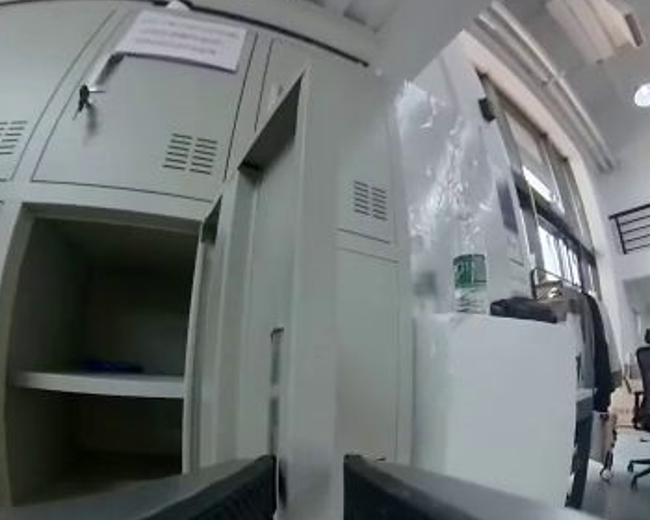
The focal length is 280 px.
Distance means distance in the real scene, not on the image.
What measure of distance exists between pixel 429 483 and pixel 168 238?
454 millimetres

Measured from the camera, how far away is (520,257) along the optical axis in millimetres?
1835

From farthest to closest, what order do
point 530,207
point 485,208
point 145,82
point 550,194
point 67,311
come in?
point 550,194, point 530,207, point 485,208, point 67,311, point 145,82

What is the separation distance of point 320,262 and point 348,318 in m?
0.292

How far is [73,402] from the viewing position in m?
0.443

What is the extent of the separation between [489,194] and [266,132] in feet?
2.461

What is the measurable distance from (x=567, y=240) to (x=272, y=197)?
4312 millimetres

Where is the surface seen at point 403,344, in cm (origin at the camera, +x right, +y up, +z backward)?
(13.0, -13.4, -43.2)

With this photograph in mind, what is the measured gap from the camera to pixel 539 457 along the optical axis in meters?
0.417

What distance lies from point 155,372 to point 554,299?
2423 millimetres

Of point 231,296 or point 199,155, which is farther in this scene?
point 199,155

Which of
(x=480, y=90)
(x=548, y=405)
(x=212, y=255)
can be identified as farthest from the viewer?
(x=480, y=90)

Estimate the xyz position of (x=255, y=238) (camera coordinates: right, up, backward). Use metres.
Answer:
(-0.051, 0.016, -0.205)

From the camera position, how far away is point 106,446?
469 millimetres

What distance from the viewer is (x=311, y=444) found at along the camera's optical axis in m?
0.097

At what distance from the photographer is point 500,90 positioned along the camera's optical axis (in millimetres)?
3556

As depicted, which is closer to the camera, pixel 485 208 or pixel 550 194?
pixel 485 208

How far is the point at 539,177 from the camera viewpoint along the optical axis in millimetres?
3465

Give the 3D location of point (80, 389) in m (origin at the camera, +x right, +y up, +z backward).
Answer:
(-0.299, -0.143, -0.248)

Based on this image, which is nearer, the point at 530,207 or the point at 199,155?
the point at 199,155

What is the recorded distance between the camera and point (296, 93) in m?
0.169

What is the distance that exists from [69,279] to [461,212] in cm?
81.8

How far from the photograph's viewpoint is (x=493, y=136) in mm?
2027
